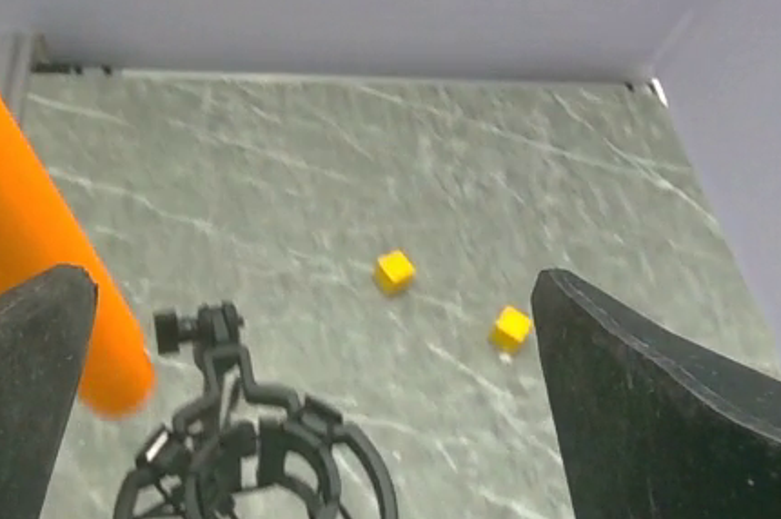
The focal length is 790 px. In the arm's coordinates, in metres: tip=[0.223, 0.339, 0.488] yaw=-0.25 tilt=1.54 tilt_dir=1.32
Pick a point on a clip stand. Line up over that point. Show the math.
Clip stand: pixel (215, 460)
Spot straight below the gripper: below the picture
Error right in the picture ≈ -0.016 m
Error up in the picture ≈ 0.019 m
Picture right, in the arm's axes = (cos(yaw), sin(yaw)) = (cos(-0.25), sin(-0.25)) = (0.969, -0.247)
Picture up, in the arm's axes = (-sin(yaw), cos(yaw)) = (0.247, 0.969)
Move = error right × picture right + error up × picture up = -0.016 × (0.969, -0.247) + 0.019 × (0.247, 0.969) = (-0.011, 0.022) m
Goal = tip + move = (0.223, 0.339) + (-0.011, 0.022) = (0.212, 0.361) m
Length of the move = √((-0.011)² + 0.022²) = 0.025 m
Lined up already (within 0.02 m)? 0.025 ≥ 0.02, so no
